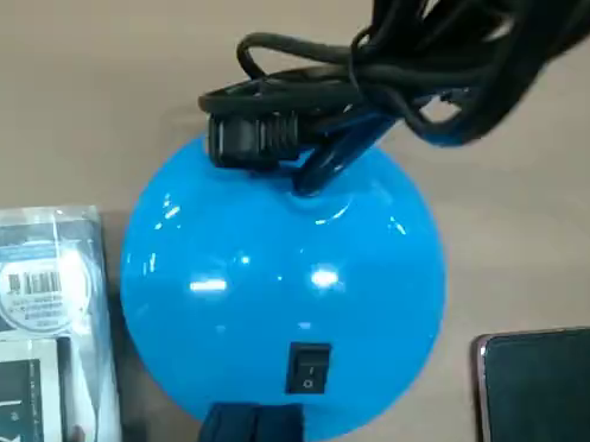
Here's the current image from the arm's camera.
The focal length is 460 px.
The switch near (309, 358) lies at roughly 16.3 centimetres from the camera.
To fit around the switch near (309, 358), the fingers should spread 1.4 centimetres.
